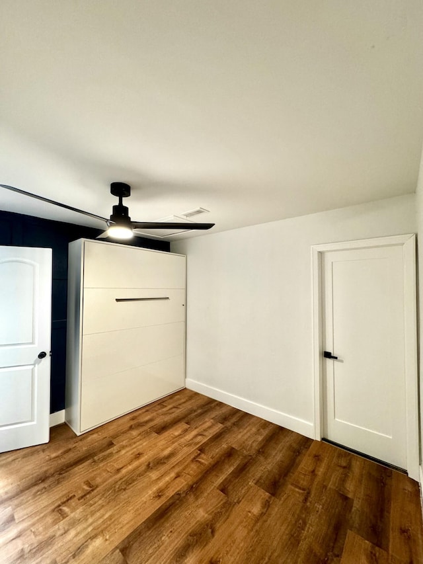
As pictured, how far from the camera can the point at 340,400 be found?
2.44 m

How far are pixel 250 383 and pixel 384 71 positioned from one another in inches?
121

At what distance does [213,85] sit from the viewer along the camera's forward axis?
0.95 m

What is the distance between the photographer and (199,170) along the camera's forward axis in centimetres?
164

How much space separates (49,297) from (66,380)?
3.71ft

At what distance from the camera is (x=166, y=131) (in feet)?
4.02

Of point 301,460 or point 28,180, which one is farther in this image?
point 301,460

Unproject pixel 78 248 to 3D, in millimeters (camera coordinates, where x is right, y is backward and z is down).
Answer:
(-1563, -2689, -398)

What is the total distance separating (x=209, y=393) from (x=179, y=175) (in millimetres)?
3086

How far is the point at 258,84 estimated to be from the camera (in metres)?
0.94

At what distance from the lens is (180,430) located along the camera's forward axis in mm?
2695

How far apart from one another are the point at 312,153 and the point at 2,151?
192cm

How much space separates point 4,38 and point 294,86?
1044mm

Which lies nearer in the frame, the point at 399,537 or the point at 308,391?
the point at 399,537

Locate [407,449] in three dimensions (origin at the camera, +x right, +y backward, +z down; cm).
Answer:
(174, -202, 148)

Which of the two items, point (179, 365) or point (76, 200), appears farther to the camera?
point (179, 365)

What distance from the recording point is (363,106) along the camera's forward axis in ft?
3.45

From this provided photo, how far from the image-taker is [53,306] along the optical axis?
2852 millimetres

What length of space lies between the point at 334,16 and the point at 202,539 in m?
2.68

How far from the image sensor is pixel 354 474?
205 centimetres

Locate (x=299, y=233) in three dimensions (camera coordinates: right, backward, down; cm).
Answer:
(102, -267, -57)

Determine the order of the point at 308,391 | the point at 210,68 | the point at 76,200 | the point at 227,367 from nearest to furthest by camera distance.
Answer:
the point at 210,68
the point at 76,200
the point at 308,391
the point at 227,367

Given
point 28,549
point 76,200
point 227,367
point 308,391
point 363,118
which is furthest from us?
point 227,367
